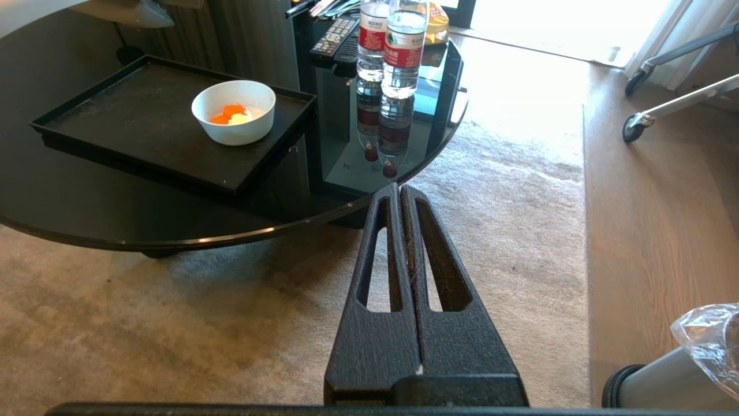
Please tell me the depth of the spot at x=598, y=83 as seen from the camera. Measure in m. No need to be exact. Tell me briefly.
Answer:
Its depth is about 1.6 meters.
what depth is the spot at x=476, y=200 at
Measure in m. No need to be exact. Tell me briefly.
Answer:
About 1.1 meters from the camera.
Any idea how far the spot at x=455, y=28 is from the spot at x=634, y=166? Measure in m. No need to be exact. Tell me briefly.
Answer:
It comes to 1.1 meters.
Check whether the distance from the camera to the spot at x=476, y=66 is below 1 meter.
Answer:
no
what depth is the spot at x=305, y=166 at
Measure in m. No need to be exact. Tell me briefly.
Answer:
It's about 0.5 meters away.
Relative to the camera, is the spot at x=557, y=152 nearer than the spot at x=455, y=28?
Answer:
yes
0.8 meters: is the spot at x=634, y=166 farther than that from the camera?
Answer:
yes
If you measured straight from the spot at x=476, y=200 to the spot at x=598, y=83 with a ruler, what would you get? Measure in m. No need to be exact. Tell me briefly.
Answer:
Best guess: 1.0 meters.
